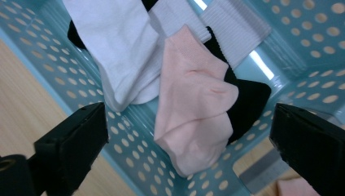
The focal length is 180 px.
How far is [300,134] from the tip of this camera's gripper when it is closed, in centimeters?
6.0

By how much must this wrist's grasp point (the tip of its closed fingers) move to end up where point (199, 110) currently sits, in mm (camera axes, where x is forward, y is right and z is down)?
(59, 17, 5)

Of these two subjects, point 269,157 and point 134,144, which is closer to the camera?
point 269,157

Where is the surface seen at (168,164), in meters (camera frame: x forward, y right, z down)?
(0.199, -0.004, 0.075)

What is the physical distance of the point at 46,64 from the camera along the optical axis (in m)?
0.148

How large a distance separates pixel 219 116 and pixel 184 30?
8.8 centimetres

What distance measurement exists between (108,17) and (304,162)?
0.701ft

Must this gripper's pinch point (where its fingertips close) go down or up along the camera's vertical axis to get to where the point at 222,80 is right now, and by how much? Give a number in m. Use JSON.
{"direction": "up", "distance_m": 0.024}

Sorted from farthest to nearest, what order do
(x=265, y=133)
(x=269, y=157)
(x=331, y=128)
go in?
1. (x=265, y=133)
2. (x=269, y=157)
3. (x=331, y=128)

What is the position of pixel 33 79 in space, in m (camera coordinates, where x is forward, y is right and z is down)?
(0.223, -0.177, -0.024)

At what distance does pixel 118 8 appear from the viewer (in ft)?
0.641

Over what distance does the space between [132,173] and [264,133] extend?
0.391 feet

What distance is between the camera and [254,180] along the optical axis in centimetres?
12.6

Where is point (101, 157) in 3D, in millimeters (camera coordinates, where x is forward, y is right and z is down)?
(219, -88, 75)

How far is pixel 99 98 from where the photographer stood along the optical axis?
182mm

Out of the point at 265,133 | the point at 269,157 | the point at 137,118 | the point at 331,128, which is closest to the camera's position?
the point at 331,128

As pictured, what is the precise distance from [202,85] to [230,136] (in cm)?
5.6

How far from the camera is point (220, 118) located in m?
0.168

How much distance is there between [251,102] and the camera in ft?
0.608

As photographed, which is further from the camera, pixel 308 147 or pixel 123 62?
pixel 123 62

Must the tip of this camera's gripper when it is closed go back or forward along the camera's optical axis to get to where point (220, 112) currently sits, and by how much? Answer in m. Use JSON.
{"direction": "forward", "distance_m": 0.055}

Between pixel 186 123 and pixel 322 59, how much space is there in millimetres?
146

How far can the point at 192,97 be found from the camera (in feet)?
0.559

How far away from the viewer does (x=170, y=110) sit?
0.573 feet

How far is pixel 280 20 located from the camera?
17.9 centimetres

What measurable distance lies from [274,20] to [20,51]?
235mm
